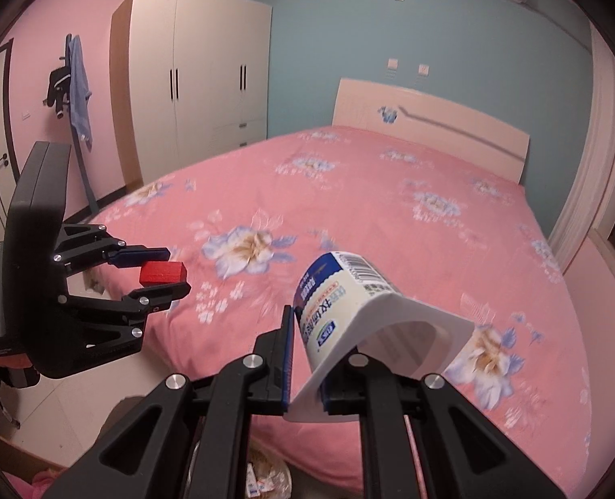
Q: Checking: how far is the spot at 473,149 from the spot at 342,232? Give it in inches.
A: 68.0 inches
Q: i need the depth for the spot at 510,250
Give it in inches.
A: 27.4 inches
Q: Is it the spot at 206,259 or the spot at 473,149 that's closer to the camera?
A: the spot at 206,259
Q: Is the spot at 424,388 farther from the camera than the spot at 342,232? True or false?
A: false
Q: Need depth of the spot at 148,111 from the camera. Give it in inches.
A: 55.4 inches
